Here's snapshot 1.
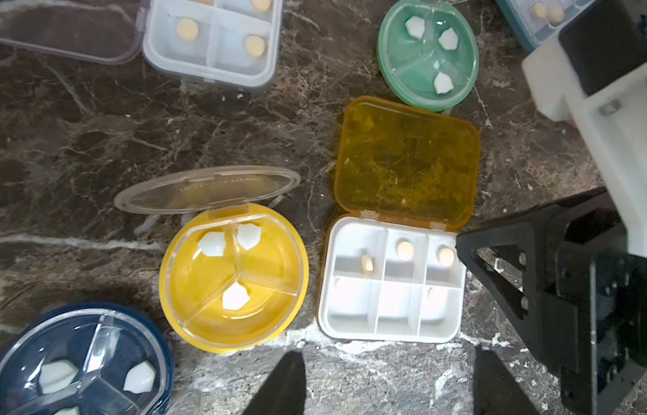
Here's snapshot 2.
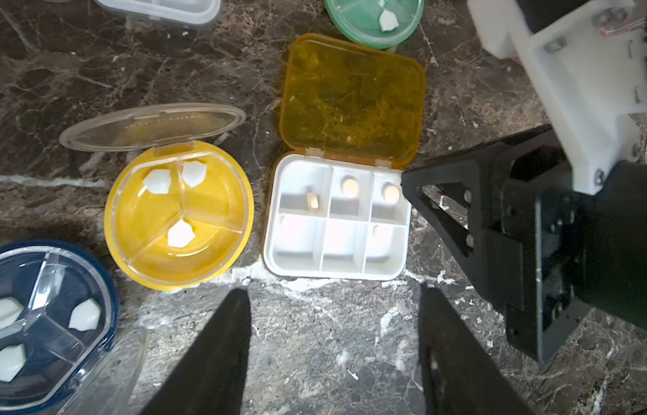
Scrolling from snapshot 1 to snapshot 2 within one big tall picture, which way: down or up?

down

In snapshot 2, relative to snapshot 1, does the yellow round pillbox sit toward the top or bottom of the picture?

top

